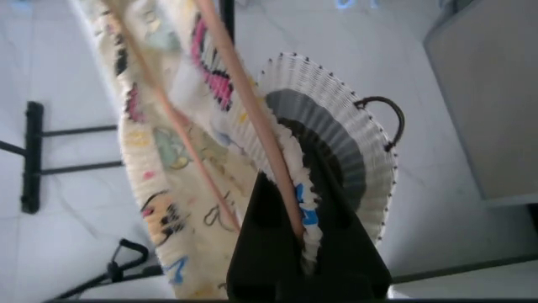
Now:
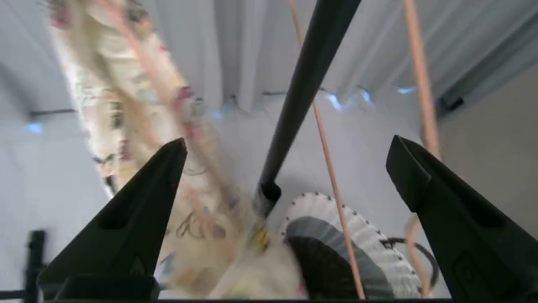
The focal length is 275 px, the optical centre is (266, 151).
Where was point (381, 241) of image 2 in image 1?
[354, 104]
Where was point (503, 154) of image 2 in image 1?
[504, 53]
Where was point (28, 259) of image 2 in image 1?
[26, 125]
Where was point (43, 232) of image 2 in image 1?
[41, 106]
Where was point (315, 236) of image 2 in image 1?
[296, 118]
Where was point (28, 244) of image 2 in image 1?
[26, 112]
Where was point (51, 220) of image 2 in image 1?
[47, 96]
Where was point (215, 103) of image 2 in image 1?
out of view
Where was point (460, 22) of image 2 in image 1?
out of view
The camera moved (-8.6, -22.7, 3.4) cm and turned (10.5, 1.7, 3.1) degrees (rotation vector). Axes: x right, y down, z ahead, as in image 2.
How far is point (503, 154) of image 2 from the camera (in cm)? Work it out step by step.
In image 1: (504, 53)
Lens distortion: too large to triangulate
Depth: about 103.6 cm
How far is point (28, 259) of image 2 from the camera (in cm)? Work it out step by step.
In image 1: (26, 125)
Lens distortion: small
Corrected for the turn = (26, 125) rotated by (-10.5, -1.7, -3.1) degrees = (11, 189)
Shift in y = 189 - 259 = -70 px
Pixels from centre = 189 - 151 = 38 px
Depth = (focal length * move down - pixels from centre * move ahead) / shift = (275 * (-22.7) - 38 * 3.4) / (-70) = (-6242.5 - 129.2) / (-70) = -6371.7 / (-70) = 91.0 cm
